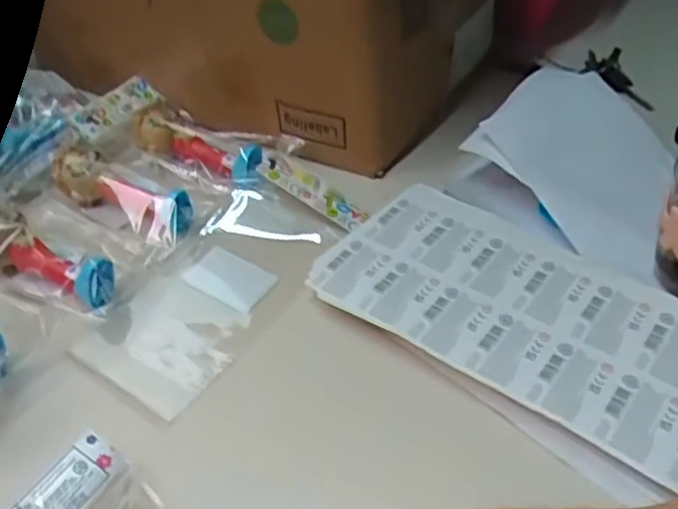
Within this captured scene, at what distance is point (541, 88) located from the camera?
1.735 feet

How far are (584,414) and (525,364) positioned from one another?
0.044 meters

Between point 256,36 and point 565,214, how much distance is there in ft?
0.913

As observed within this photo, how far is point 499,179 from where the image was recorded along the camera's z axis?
0.524m

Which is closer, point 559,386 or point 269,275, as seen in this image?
point 559,386

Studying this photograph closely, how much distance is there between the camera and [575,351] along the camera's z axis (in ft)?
1.332

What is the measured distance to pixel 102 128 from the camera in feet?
1.916

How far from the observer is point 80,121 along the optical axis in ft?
1.920

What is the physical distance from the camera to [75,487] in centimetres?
34.9

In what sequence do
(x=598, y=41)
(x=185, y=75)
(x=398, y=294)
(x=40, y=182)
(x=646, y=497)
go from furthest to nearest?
(x=598, y=41) > (x=185, y=75) > (x=40, y=182) > (x=398, y=294) > (x=646, y=497)

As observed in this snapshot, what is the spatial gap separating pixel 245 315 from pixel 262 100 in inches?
8.05

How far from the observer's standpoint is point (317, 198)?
533 millimetres

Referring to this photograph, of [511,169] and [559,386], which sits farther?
[511,169]

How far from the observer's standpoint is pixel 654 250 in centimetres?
48.7

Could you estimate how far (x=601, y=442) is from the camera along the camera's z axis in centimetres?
36.2

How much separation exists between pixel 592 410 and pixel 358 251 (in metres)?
0.187

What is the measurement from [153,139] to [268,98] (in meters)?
0.105

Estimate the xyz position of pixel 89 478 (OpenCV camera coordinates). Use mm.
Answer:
(-131, 117, 354)

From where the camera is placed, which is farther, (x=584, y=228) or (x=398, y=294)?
(x=584, y=228)

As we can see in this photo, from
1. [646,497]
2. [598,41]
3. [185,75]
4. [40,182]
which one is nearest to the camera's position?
[646,497]

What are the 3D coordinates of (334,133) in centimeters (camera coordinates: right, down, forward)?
(-0.4, -10.1, 56.3)

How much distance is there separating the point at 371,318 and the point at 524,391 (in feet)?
0.346

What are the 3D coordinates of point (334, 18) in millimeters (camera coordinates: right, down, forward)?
(-3, -174, 499)
